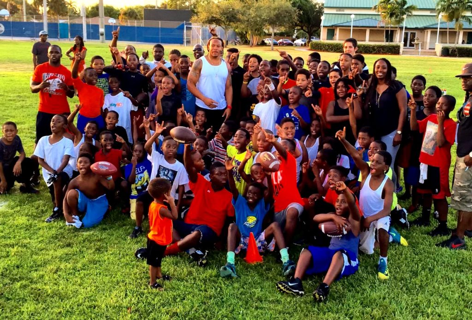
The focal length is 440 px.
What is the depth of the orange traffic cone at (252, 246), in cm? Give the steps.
Edge pixels: (250, 233), (261, 262)
Actual size ~ 34.9 cm
Apparent size = sqrt((261 - 250)**2 + (262 - 233)**2) = 31 px
Distance = focal length * actual size / apparent size = 440 * 34.9 / 31 = 495.4 cm
